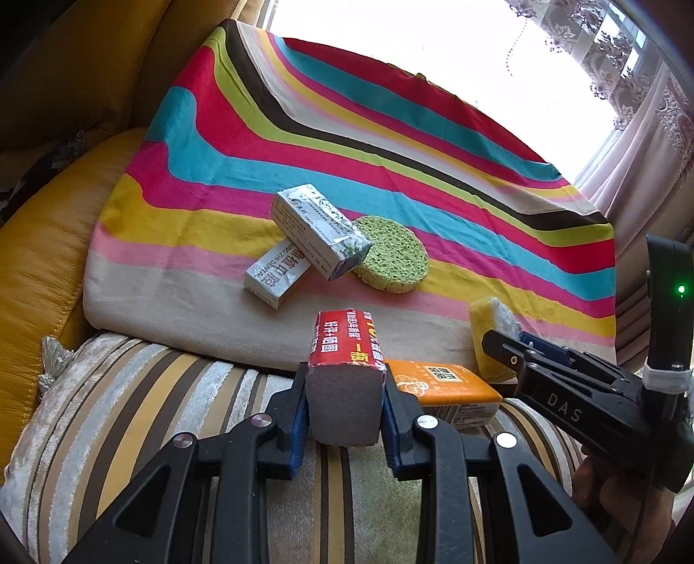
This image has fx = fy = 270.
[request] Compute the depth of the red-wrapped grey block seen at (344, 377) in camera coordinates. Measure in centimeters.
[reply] Approximately 8.9 cm
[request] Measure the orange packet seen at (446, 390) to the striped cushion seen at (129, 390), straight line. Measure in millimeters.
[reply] Approximately 159 mm
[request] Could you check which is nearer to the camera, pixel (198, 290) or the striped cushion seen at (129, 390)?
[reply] The striped cushion seen at (129, 390)
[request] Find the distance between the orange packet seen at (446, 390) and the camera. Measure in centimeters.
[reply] Approximately 12.9 cm
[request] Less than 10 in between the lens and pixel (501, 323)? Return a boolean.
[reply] True
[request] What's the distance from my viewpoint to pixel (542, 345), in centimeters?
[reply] Approximately 16.4 cm
